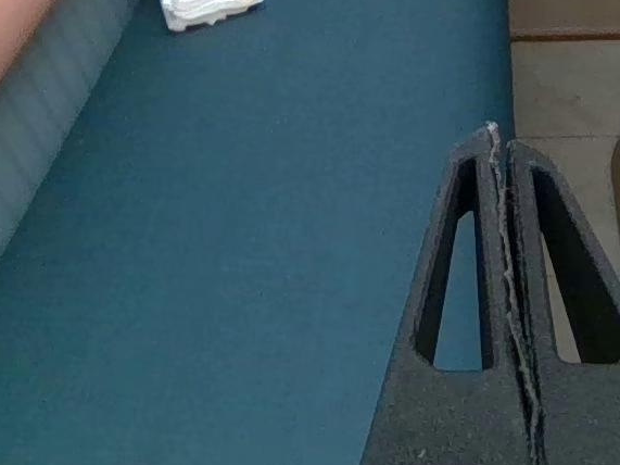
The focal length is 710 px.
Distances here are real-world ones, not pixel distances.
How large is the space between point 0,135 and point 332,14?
449 mm

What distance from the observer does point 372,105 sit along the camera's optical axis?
0.862 meters

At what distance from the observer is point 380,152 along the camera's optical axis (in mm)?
809

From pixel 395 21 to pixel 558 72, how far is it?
73.6cm

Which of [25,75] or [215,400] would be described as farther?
[25,75]

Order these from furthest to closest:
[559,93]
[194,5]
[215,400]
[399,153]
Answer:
[559,93], [194,5], [399,153], [215,400]

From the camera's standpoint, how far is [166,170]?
863mm

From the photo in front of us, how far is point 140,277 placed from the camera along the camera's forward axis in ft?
2.517

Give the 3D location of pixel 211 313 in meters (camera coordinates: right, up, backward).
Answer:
(-0.090, -0.076, -0.718)

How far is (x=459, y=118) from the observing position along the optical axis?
81.6cm

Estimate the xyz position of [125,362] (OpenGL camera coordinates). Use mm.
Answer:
(-166, -118, -706)

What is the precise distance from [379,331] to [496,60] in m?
0.424

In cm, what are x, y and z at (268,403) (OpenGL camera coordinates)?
(-3.2, -14.7, -64.3)

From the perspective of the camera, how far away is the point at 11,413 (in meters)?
0.701

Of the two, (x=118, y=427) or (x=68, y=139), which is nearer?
(x=118, y=427)

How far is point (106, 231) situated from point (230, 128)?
0.187 meters

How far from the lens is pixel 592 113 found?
1.438 m

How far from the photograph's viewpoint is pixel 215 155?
2.818 feet

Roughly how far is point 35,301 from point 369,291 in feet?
1.128

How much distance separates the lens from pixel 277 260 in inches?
29.14

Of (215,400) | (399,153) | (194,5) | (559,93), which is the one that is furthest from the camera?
(559,93)

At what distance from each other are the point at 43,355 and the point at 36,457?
10.3 centimetres

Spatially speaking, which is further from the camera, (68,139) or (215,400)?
(68,139)
